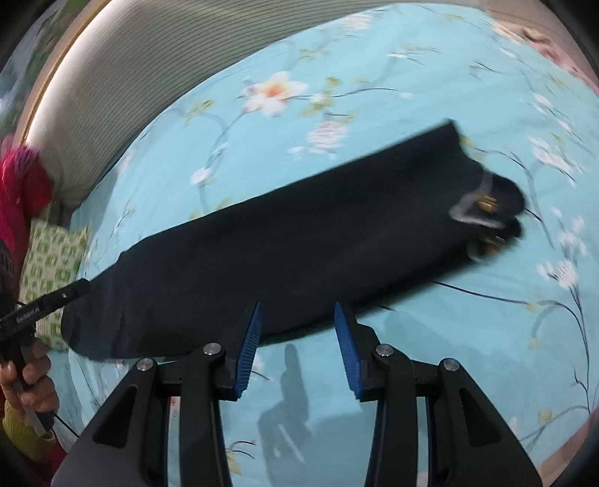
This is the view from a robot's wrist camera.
**Assess if the surface at column 370, row 55 is at a larger distance from the camera than the surface at column 340, row 233.**
Yes.

**Estimate the camera's range to the surface at column 294, row 76. (in centimetres)**
28.4 centimeters.

**Which one's further back, the surface at column 131, row 286 or the surface at column 236, row 81?**
The surface at column 236, row 81.

**Find the depth of the surface at column 155, row 138. (in centimetres)**
35.1 centimeters.

**Depth estimate for the surface at column 353, row 144, please. (in centimetres)**
21.1 centimeters.

**What's the 3D distance the surface at column 294, row 76 to the surface at column 340, row 233 in centimetres?**
27.8 centimeters.

**Measure how far the surface at column 131, row 286 and the surface at column 236, row 81 are from each other. (in centimetres)**
36.2 centimeters.

